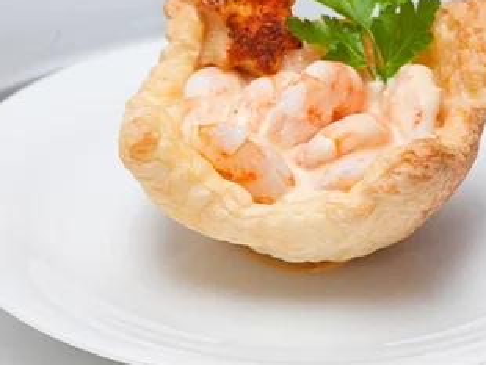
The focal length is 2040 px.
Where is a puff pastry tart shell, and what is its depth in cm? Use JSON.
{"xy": [323, 212], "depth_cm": 46.8}
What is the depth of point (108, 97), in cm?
54.7
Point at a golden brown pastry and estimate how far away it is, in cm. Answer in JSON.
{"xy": [308, 122], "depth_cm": 49.1}
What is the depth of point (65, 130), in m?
0.528
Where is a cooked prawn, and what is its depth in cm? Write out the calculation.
Pixel: (243, 160)
Edge pixels: (196, 127), (286, 190)
Size in the image = √((286 - 196)² + (190 - 127)²) = 110 px
Real size ≈ 2.6 cm
Distance = focal length · real size / size in the image = 2040 · 2.6 / 110 = 48.2 cm
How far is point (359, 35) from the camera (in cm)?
52.1
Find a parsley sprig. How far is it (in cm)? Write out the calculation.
Pixel: (370, 24)
Edge pixels: (287, 25), (431, 22)
Size in the image = √((431 - 287)² + (25 - 22)²) = 144 px
Real size ≈ 3.6 cm
Distance = focal length · real size / size in the image = 2040 · 3.6 / 144 = 51.0 cm
